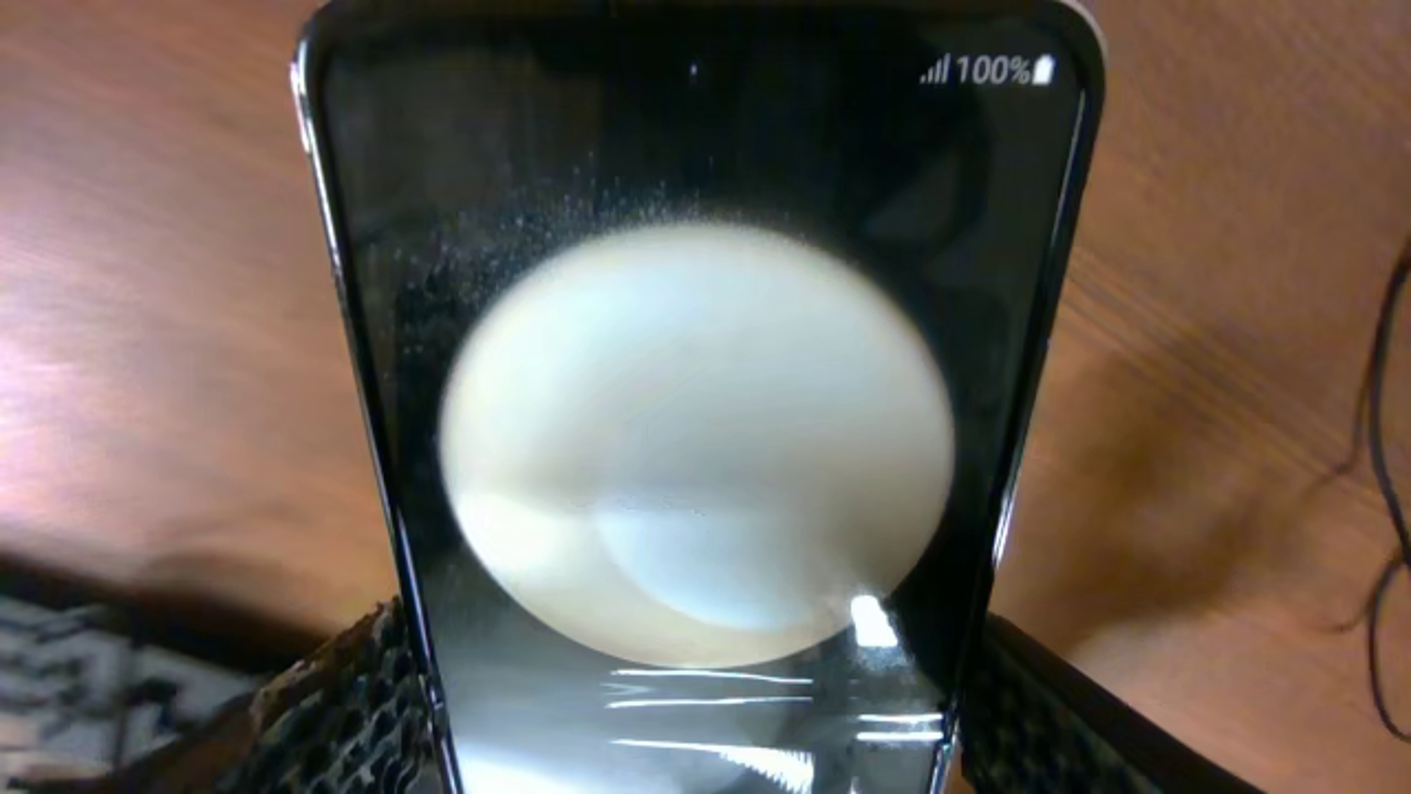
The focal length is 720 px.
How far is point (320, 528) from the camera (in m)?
0.35
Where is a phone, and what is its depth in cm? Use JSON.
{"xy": [702, 212], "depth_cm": 6.7}
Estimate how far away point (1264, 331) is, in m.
0.41
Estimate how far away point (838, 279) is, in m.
0.07
